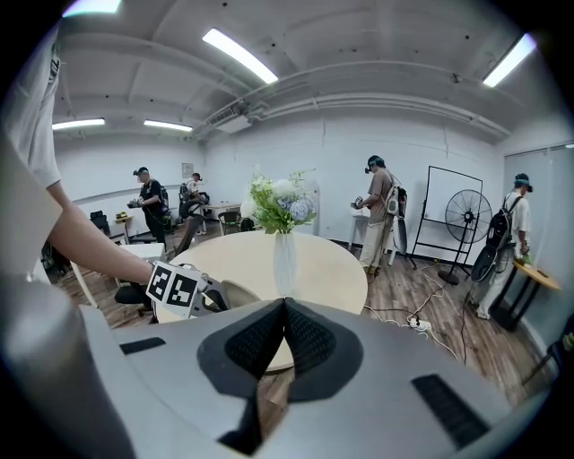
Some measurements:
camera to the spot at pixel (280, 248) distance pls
14.7 in.
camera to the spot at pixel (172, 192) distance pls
132.0 in.
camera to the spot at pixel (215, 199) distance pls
165.2 in.
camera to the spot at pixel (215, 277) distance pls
20.3 in.
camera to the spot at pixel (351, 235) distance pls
99.7 in.
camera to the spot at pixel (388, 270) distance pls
69.3 in.
